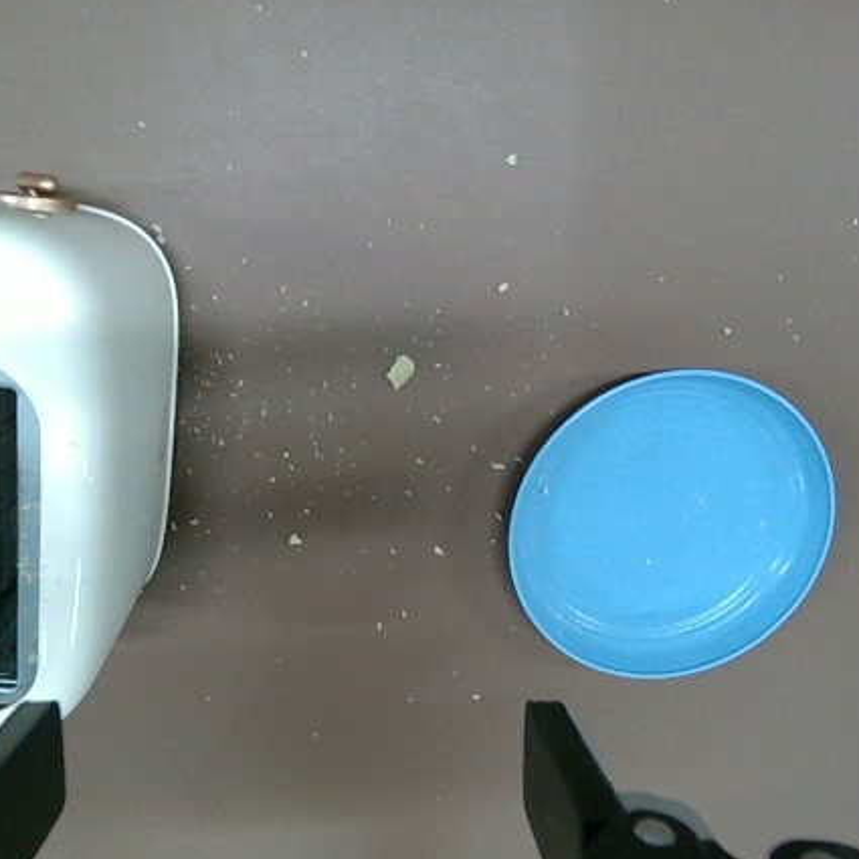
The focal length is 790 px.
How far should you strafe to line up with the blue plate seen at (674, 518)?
My estimate is 21.3 centimetres right.

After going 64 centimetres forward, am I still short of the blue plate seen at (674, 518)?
No

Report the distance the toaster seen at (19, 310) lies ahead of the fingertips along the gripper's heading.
It's 12.5 centimetres.

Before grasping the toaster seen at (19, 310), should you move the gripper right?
No

